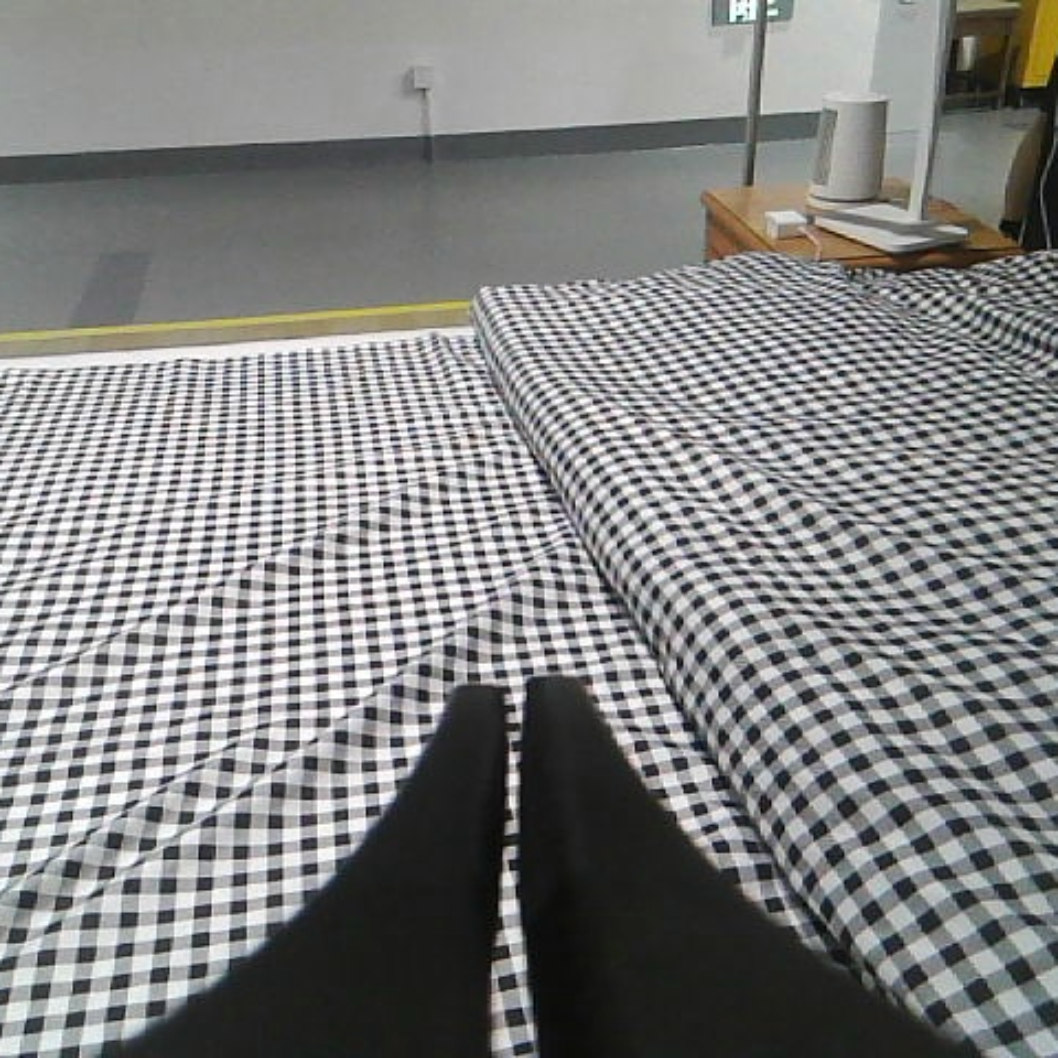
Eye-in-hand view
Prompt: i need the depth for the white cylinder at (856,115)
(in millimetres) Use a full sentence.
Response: The camera is separated from the white cylinder at (856,115) by 1918 millimetres.

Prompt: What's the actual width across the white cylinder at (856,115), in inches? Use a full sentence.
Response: The white cylinder at (856,115) is approximately 4.3 inches in width.

